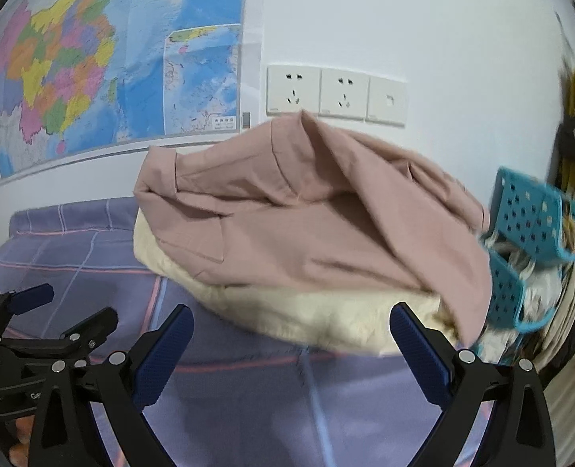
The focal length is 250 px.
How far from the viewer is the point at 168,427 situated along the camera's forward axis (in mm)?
151

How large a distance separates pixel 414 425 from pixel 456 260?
18.7 cm

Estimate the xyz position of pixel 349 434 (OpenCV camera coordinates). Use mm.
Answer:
(51, 169, 152)

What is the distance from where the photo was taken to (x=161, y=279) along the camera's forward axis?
1.121ft

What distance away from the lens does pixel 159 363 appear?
0.073 metres

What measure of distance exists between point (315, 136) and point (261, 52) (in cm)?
29.4

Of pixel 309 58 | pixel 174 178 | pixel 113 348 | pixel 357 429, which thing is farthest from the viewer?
pixel 309 58

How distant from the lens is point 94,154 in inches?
17.34

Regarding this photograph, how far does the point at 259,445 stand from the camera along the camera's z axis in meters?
0.147

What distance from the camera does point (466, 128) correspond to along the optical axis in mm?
475

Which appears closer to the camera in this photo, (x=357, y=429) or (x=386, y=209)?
(x=357, y=429)

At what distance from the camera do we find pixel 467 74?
0.406 m

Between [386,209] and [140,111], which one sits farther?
[140,111]

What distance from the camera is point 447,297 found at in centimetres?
21.8

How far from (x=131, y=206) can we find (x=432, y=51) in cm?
77.2

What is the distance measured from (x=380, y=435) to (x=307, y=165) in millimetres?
294

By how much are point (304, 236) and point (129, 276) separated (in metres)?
0.294

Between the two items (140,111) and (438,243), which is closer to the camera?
(438,243)

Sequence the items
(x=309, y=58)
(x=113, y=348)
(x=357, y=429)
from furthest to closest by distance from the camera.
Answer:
1. (x=309, y=58)
2. (x=113, y=348)
3. (x=357, y=429)

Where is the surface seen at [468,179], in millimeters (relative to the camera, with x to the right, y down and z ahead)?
(504, -158, 543)

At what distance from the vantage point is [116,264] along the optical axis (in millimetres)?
362

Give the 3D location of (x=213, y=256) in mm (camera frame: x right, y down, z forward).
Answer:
(-92, 28, 297)

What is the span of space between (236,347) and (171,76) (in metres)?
0.513
